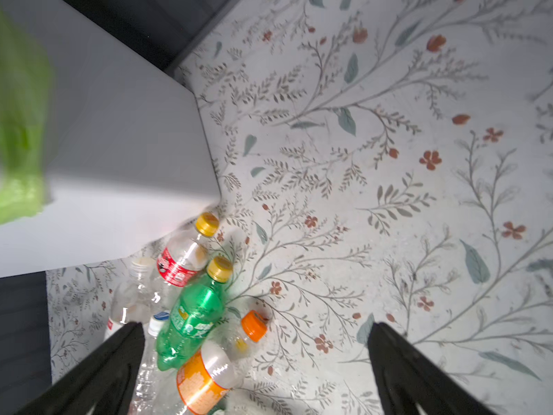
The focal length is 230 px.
Question: how far is it the spot at pixel (377, 253) to the spot at pixel (118, 206)
Use inches.
Answer: ~10.4 inches

Question: From the camera, how far is the spot at pixel (125, 161) in inches?
Answer: ~8.4 inches

Question: Of the spot at pixel (1, 248) and the spot at pixel (158, 286), which lies nearer to the camera?
Answer: the spot at pixel (1, 248)

Question: Work out how far the spot at pixel (118, 206) is from the camera's viewpoint. Use inches.
Answer: ~8.6 inches

Question: is the spot at pixel (274, 137) more distant from the lens than the spot at pixel (377, 253)
Answer: yep

Question: Check: the spot at pixel (397, 194) nearer than 3.9 inches to camera?
Answer: nope

Question: I'd like to know the distance between the spot at pixel (397, 194) and the spot at pixel (274, 137). Use inches.
Answer: ~6.2 inches

